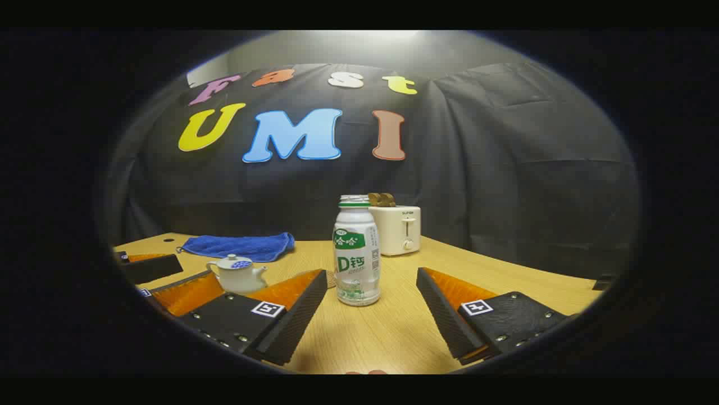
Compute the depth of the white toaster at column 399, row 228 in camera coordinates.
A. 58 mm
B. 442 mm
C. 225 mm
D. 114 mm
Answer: B
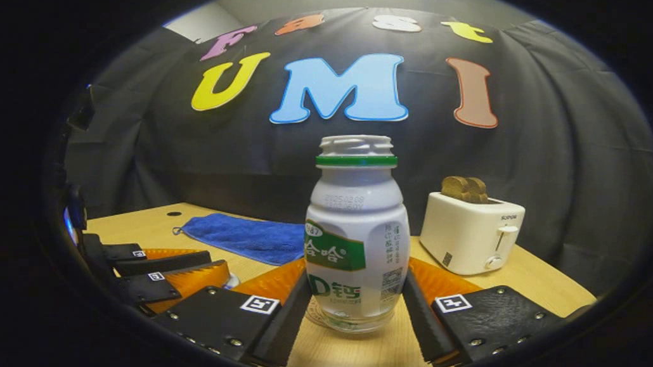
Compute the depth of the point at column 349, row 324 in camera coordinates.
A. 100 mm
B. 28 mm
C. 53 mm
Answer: A
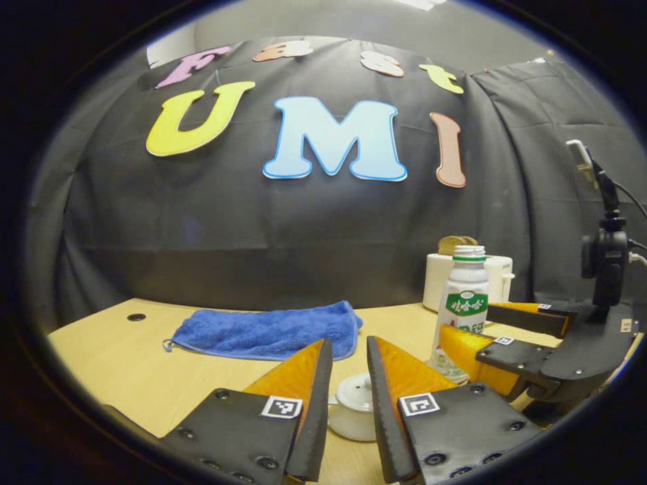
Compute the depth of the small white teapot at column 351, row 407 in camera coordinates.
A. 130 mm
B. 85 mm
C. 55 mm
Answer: A
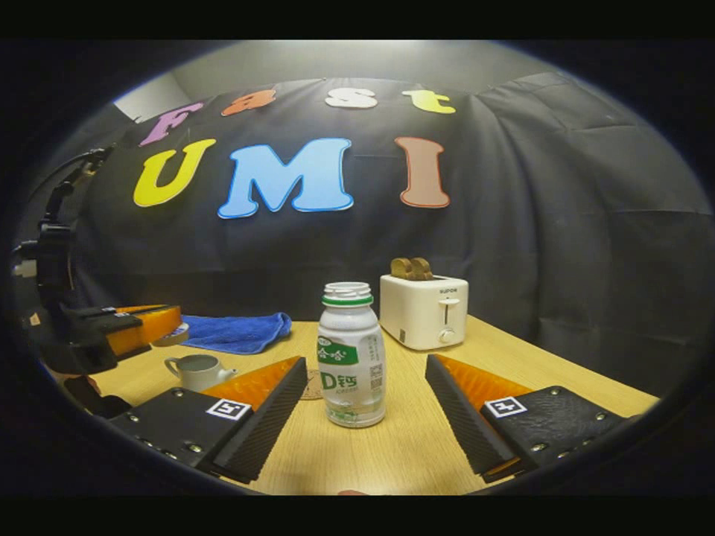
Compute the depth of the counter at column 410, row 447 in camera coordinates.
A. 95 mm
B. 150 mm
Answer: B
